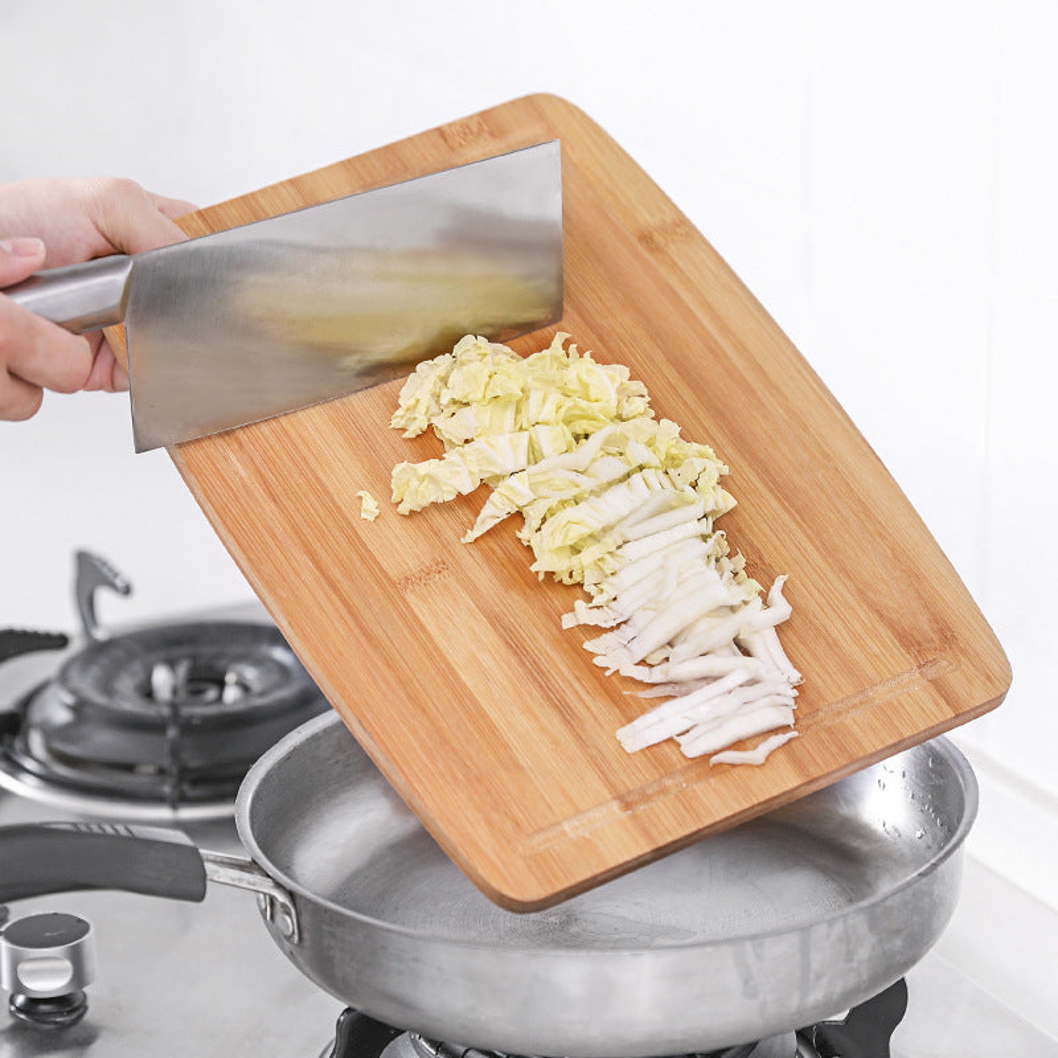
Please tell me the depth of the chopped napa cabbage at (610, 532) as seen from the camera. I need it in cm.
About 95.2 centimetres.
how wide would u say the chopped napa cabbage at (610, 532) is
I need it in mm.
About 84 millimetres.
